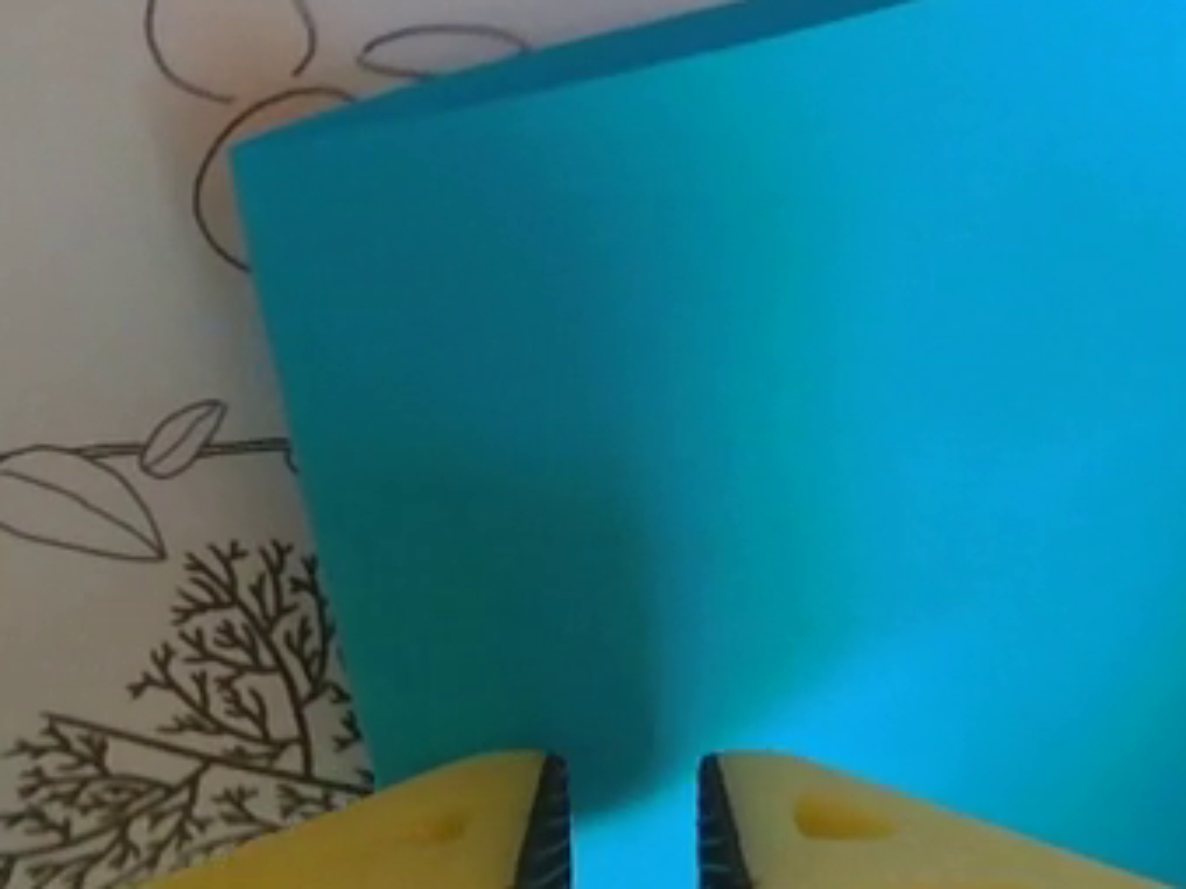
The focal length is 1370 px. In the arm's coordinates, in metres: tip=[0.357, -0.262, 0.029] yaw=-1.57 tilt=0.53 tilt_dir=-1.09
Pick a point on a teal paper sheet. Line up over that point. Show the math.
Teal paper sheet: at (802, 369)
Where the gripper would land: (600, 770)
Offset right in the image ≈ 0.015 m
Offset up in the image ≈ 0.028 m
Image right, in the arm's axes = (cos(yaw), sin(yaw)) = (cos(-1.57), sin(-1.57)) = (0.001, -1.000)
Image up, in the arm's axes = (-sin(yaw), cos(yaw)) = (1.000, 0.001)
Move = offset right * image right + offset up * image up = 0.015 * (0.001, -1.000) + 0.028 * (1.000, 0.001) = (0.028, -0.015) m
New position = tip + move = (0.357, -0.262) + (0.028, -0.015) = (0.385, -0.277) m
Distance to move = sqrt(0.028^2 + (-0.015)^2) = 0.032 m
Already lined up (within 0.02 m)? 0.032 >= 0.02, so no
